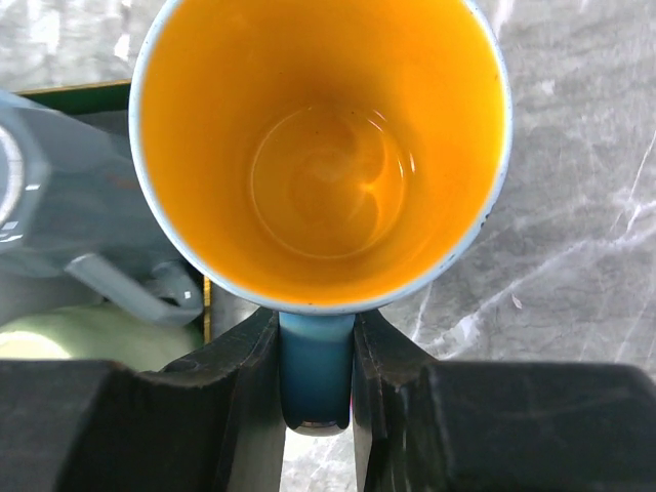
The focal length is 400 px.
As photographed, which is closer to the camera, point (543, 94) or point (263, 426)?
point (263, 426)

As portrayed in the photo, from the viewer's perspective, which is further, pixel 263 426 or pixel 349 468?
pixel 349 468

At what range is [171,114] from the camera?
99mm

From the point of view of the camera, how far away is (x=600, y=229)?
0.219 meters

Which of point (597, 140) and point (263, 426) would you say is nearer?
point (263, 426)

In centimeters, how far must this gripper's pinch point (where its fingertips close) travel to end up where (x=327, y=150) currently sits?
5.5

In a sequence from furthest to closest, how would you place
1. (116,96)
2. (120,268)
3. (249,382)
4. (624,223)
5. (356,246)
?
1. (116,96)
2. (624,223)
3. (120,268)
4. (356,246)
5. (249,382)

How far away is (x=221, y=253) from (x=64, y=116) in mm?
128

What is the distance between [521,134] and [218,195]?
0.183m

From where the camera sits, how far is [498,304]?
226 millimetres

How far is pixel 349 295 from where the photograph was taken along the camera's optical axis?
3.53 inches

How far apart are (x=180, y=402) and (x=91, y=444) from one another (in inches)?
0.53

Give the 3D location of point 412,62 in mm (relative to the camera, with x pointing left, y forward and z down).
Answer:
(-21, 112, -51)

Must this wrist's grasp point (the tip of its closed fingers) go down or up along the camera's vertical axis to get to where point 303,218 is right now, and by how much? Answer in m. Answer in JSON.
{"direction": "up", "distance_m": 0.028}

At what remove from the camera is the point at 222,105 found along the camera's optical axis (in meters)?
0.119

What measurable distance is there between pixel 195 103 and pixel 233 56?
1.7 centimetres

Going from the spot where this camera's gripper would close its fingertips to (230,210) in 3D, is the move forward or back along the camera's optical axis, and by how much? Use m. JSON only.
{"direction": "back", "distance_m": 0.019}

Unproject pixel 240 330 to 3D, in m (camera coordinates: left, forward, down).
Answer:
(0.023, 0.098, 0.021)

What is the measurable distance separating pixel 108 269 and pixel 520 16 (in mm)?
260

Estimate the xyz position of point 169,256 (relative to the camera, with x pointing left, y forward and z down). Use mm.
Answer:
(95, 229, 7)

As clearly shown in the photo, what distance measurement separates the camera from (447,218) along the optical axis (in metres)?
0.102

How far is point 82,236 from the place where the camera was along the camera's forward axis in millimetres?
171

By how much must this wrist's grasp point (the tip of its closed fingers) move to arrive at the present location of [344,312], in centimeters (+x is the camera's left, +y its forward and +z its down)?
(-0.7, -6.4, -0.4)

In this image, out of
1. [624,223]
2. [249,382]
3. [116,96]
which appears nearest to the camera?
[249,382]

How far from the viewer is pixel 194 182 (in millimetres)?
110

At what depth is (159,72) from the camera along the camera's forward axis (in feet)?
0.300

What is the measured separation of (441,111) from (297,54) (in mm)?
46
